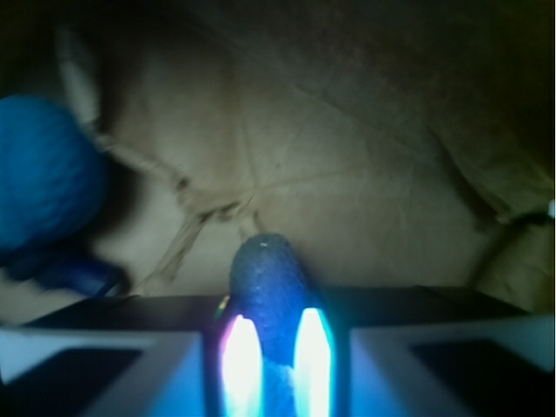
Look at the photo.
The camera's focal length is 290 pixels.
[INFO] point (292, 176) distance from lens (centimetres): 9.4
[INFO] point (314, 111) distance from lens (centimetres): 9.6
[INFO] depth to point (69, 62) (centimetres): 7.5
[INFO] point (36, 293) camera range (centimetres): 8.7
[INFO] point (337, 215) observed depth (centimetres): 9.2
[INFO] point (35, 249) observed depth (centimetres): 7.8
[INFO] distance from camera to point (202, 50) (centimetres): 9.4
